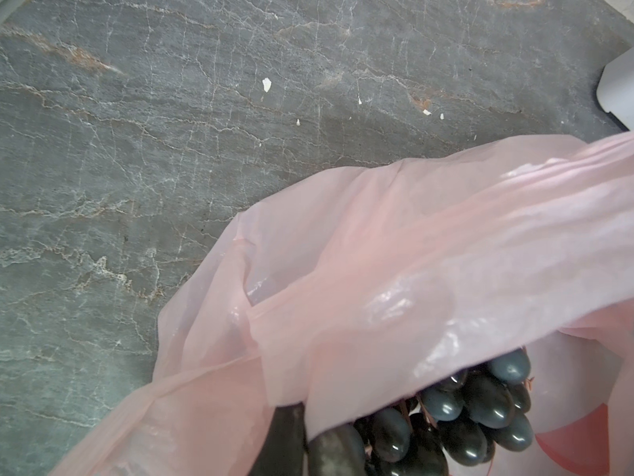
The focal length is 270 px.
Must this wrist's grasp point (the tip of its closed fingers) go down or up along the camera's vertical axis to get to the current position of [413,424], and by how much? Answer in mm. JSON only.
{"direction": "down", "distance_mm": 33}

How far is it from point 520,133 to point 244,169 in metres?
0.24

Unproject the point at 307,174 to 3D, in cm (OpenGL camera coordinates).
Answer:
(-0.7, 4.1, -18.3)

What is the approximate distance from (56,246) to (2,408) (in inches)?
2.90

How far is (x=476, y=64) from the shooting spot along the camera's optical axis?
242 millimetres

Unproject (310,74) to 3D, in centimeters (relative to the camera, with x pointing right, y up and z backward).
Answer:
(-0.5, 11.5, -19.7)

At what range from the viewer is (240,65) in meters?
0.18

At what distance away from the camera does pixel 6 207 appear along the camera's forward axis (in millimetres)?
137

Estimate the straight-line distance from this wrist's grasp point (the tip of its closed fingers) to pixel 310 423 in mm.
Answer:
22

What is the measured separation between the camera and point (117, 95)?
0.16 metres

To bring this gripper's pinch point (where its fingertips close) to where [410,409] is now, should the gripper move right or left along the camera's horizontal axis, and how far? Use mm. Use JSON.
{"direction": "right", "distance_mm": 48}

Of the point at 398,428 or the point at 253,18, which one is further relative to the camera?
the point at 253,18

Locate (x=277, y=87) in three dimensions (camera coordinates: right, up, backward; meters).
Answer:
(-0.029, 0.102, -0.188)

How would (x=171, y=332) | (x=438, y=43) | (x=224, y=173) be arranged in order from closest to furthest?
(x=171, y=332), (x=224, y=173), (x=438, y=43)

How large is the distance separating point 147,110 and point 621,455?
0.37 metres

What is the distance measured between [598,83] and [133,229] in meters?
0.44

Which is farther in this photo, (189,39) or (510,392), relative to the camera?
(189,39)

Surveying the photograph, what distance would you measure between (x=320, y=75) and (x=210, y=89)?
0.269 feet

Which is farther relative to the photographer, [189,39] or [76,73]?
[189,39]

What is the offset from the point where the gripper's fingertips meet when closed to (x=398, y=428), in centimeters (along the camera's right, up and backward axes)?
(3.8, -2.7, -2.0)

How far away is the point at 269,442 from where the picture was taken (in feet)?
0.23

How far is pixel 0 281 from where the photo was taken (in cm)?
13.1

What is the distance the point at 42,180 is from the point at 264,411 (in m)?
0.17

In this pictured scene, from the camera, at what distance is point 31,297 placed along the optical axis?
13.4 centimetres

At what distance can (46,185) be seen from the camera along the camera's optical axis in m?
0.14

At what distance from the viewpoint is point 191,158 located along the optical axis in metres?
0.17

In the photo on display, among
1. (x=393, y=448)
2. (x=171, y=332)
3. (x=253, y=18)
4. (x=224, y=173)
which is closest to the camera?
(x=393, y=448)
